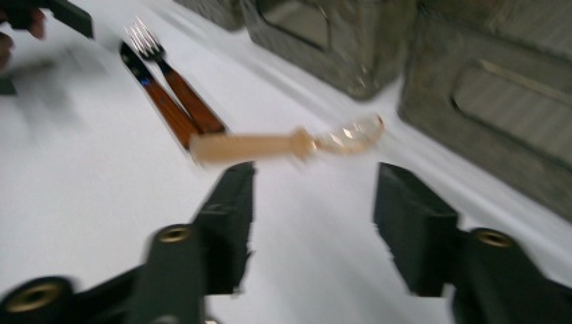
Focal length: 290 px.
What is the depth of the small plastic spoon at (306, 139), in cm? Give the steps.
Physical size ≈ 13.1 cm
Endpoints: (190, 153), (382, 131)
Apparent size = √((382 - 190)² + (153 - 131)²) = 193 px
Distance from the camera = focal length · physical size / apparent size = 290 · 13.1 / 193 = 19.7 cm
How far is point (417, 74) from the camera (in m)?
0.167
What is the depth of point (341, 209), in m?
0.172
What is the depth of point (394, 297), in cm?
14.1
